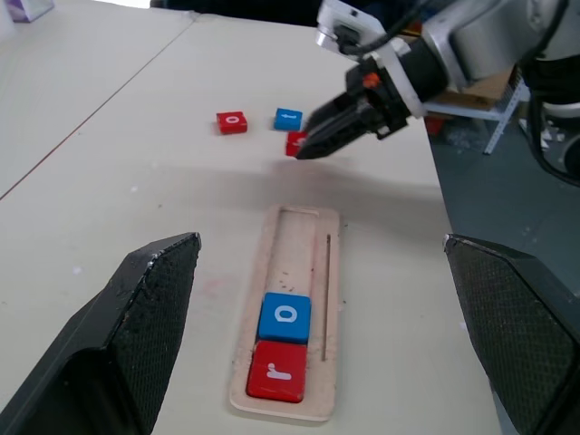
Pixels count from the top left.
Question: Does the wooden tray measure wider than 100 millimeters across? True or false?
Answer: False.

